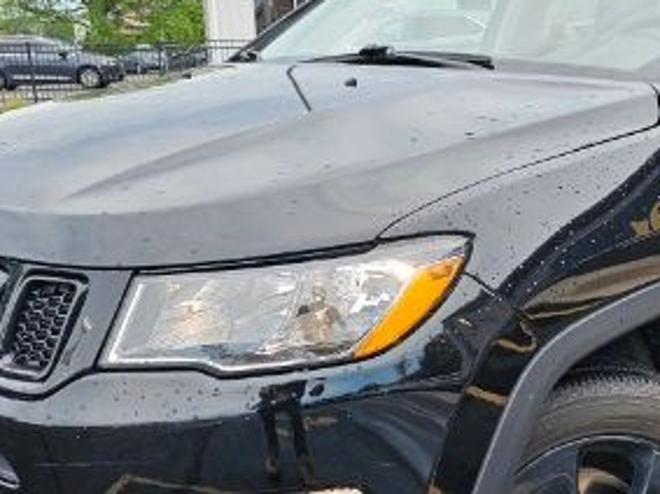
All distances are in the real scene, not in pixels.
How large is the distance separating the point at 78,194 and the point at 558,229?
2.72 feet

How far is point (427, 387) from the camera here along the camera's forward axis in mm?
1667

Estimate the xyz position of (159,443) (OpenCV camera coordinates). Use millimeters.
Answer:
(-258, 302, 1630)

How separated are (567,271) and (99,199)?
813 millimetres

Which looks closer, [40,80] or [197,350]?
[197,350]

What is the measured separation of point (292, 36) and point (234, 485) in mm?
2142

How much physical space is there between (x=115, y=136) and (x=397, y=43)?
1.09m

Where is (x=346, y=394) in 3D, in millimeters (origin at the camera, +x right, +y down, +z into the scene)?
(26, 230, 1629)

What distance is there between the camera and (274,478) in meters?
1.63

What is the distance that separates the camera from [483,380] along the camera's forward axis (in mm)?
1726

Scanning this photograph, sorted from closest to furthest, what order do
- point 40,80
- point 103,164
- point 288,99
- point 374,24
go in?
point 103,164 → point 288,99 → point 374,24 → point 40,80

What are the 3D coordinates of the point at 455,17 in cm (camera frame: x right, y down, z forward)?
(36, -65, 305)

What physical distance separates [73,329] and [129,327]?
96 millimetres

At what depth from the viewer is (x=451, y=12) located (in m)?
3.08

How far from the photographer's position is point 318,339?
1.66m

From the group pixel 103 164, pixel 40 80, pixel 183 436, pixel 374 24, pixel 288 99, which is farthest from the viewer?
pixel 40 80

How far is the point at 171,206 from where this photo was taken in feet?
5.78

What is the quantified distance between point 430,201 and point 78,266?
57 cm

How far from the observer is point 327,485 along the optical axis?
1.63 meters

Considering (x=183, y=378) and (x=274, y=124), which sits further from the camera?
(x=274, y=124)

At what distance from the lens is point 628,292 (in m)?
1.97

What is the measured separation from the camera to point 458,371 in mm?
1691
